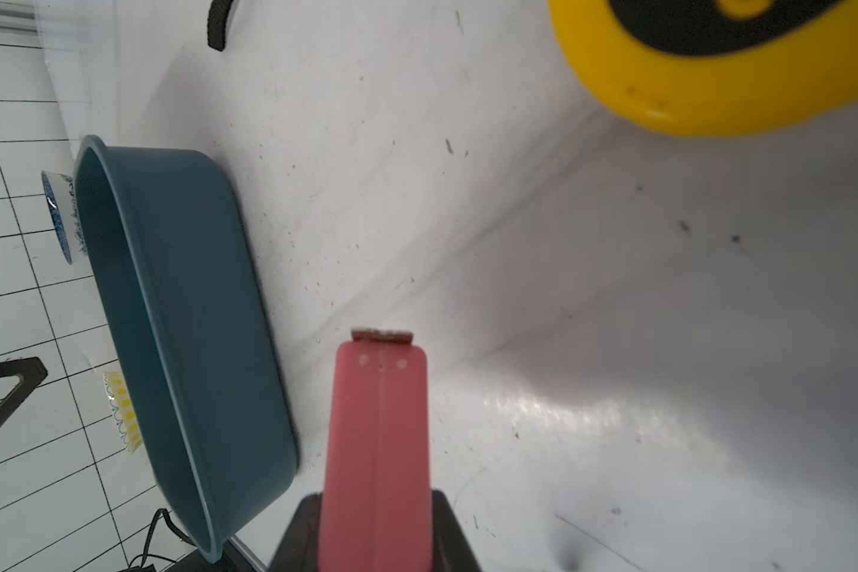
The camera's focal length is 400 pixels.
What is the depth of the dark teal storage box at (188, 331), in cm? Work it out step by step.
True size ≈ 20.4 cm
Edges: (142, 149), (239, 528)
Apparent size = √((239 - 142)² + (528 - 149)²) = 391 px
Distance = focal length · true size / apparent size = 400 · 20.4 / 391 = 20.9 cm
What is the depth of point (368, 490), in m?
0.07
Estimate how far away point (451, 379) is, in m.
0.15
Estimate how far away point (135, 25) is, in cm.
30.4
